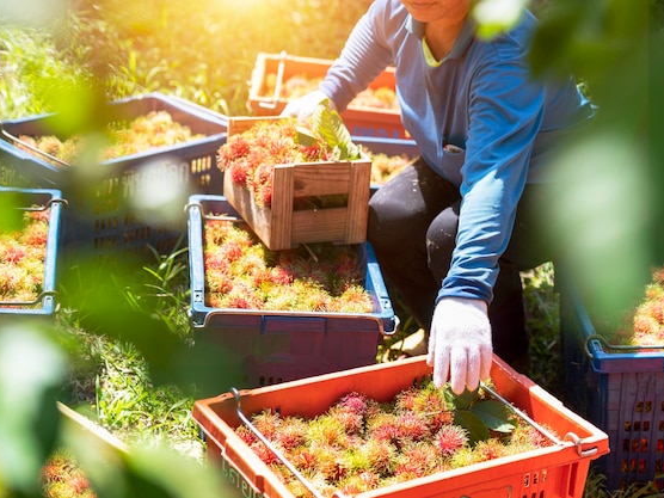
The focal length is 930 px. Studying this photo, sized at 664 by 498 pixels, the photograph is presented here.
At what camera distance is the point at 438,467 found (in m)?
1.95

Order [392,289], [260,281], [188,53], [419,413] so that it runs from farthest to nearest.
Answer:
[188,53] > [392,289] > [260,281] > [419,413]

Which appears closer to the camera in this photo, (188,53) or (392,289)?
(392,289)

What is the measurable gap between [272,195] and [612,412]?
102cm

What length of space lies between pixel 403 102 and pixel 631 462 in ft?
3.79

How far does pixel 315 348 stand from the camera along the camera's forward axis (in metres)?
2.32

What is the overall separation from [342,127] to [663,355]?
106 centimetres

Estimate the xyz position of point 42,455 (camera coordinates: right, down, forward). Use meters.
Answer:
(-0.12, 0.09, 0.39)

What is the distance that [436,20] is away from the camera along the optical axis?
2.26 metres

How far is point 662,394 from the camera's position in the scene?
222 centimetres

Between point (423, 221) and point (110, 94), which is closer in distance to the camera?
point (110, 94)

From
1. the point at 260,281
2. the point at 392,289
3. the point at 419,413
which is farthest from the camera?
the point at 392,289

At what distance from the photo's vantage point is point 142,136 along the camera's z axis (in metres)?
3.02

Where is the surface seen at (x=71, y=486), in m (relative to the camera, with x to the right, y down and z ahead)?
(-0.17, 0.16, 0.62)

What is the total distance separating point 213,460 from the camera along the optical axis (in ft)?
6.64

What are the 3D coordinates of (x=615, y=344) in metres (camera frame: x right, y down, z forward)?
(0.70, 0.24, 2.29)

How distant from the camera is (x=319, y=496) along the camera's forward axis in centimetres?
176

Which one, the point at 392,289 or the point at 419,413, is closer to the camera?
the point at 419,413

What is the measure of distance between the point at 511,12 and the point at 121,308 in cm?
22

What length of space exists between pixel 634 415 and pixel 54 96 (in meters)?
2.02

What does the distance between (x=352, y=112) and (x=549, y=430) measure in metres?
1.78

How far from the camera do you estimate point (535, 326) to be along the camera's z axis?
3038 mm

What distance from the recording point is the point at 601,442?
6.30 feet
